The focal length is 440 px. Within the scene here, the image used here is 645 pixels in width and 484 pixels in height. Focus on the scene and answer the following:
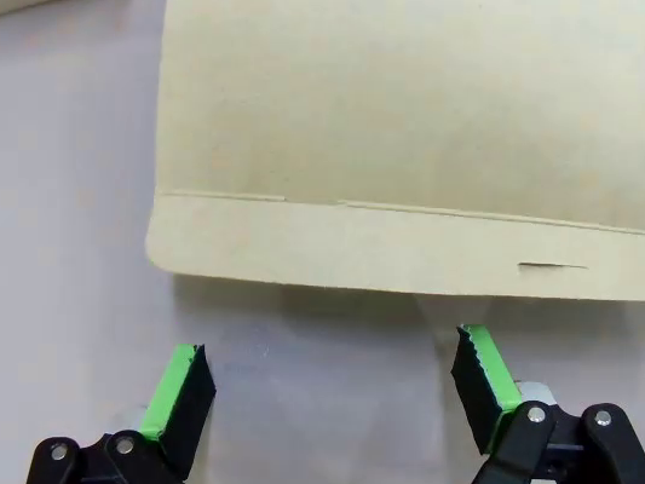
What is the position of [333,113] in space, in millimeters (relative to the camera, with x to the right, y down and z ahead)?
(3, -34, 114)

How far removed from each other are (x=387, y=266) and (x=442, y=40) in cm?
6.6

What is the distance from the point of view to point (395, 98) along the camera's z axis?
0.374 ft

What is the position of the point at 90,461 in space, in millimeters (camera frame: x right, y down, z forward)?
(-53, 51, 82)

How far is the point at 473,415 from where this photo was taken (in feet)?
0.378

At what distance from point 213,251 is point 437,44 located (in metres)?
0.083

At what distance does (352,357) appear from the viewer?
152 mm

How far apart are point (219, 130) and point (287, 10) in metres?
0.039

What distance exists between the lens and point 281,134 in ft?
0.374

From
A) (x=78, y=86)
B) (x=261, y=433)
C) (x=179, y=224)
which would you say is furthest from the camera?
(x=78, y=86)

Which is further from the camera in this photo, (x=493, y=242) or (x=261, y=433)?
(x=261, y=433)

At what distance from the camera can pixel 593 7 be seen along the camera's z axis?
113mm

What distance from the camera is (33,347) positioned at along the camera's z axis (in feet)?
0.451

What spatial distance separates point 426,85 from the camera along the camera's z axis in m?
0.114

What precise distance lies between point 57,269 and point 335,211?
0.113 m

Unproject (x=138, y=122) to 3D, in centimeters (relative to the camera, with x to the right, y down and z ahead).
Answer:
(-7.7, -5.0, 16.9)

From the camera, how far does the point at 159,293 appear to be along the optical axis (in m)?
0.150

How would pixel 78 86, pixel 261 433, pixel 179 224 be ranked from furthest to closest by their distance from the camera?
pixel 78 86 > pixel 261 433 > pixel 179 224

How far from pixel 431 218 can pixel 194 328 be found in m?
0.089

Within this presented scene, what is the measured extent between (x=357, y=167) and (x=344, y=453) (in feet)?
0.318

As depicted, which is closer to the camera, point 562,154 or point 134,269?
point 562,154

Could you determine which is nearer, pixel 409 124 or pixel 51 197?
pixel 409 124

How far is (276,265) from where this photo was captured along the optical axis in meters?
0.104
